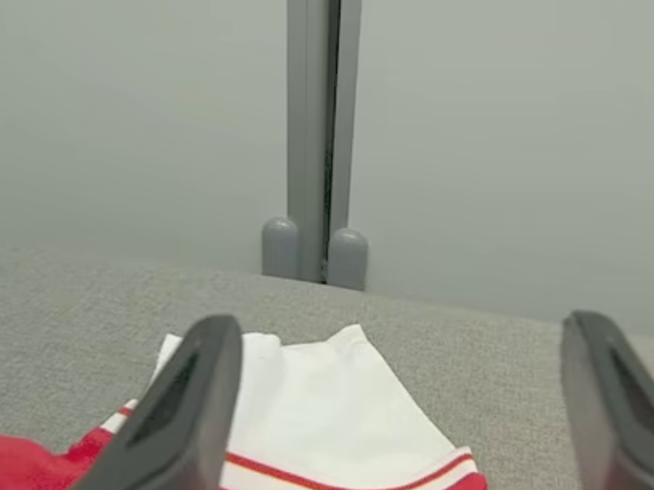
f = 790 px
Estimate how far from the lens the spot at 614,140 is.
It's 71 centimeters away.
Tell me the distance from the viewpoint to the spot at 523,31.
Estimated at 68 centimeters.
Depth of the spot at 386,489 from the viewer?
31 centimeters or so.
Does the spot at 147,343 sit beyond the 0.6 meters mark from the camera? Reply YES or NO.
NO.
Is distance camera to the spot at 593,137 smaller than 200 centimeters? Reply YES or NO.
YES.
